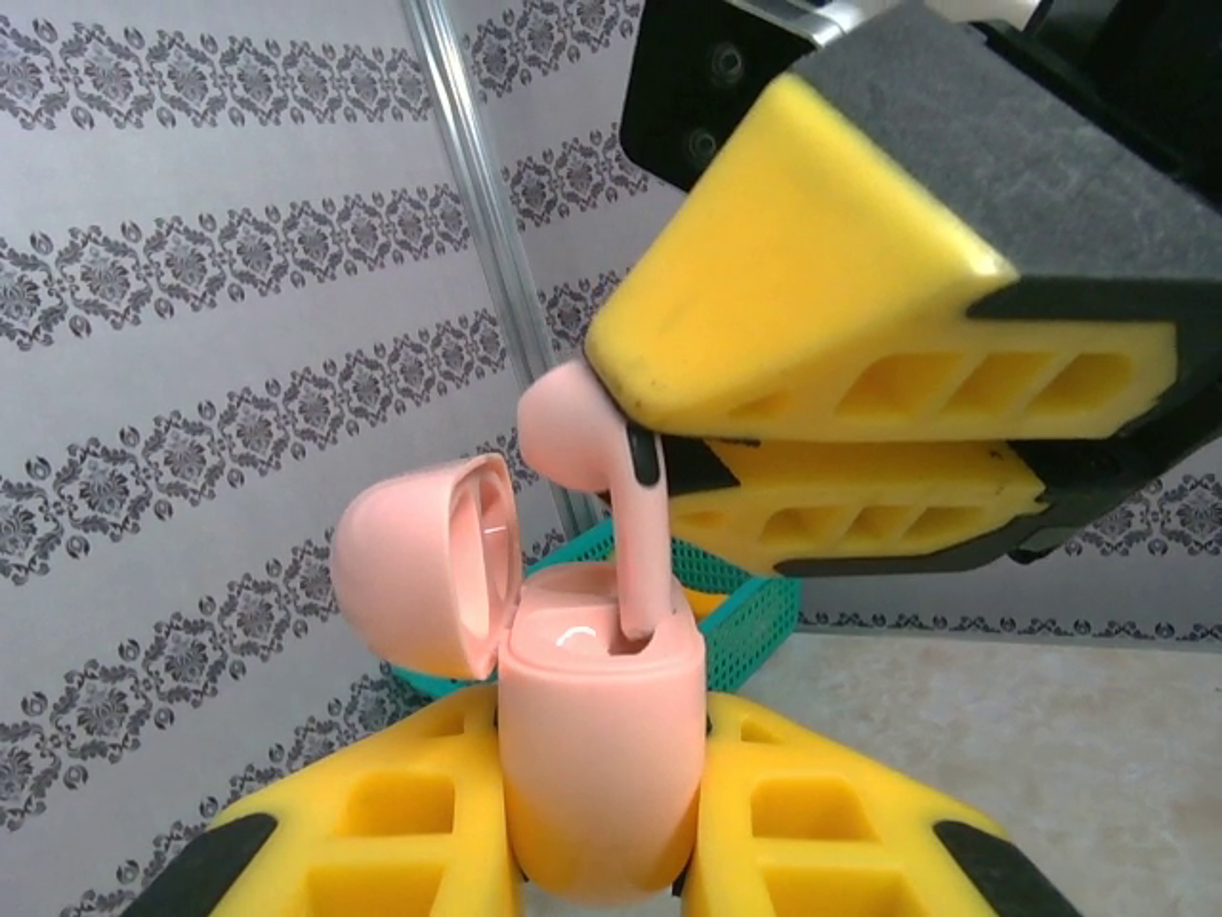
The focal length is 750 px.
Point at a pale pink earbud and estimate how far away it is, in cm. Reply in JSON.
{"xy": [579, 440], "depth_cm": 8.5}
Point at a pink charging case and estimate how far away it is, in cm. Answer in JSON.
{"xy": [600, 715], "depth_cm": 6.5}
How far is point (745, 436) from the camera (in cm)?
8.3
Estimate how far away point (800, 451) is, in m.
0.10
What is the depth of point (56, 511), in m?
0.48
